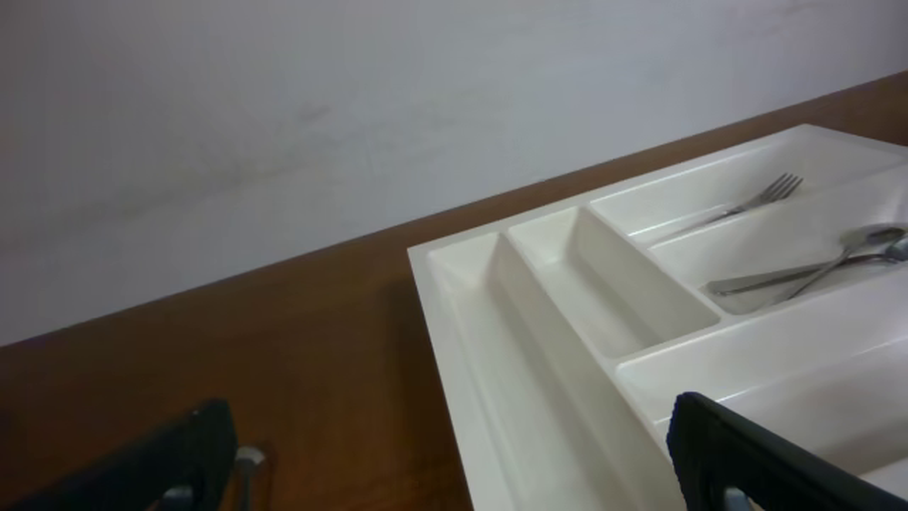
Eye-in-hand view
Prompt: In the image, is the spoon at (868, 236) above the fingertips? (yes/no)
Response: Yes.

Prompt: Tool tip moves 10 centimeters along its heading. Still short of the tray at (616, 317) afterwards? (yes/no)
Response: Yes

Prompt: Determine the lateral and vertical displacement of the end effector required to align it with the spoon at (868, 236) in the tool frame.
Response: Right: 33.5 centimeters, down: 7.5 centimeters.

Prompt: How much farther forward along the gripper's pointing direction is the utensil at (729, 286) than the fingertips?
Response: Approx. 24.8 centimeters.

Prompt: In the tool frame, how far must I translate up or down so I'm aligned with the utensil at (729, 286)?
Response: Down: 11.0 centimeters.

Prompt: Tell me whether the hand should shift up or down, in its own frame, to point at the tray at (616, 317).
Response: Down.

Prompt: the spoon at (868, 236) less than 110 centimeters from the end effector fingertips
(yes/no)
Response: Yes

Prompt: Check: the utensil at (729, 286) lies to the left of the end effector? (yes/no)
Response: No

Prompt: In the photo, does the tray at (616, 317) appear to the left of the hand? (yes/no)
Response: No

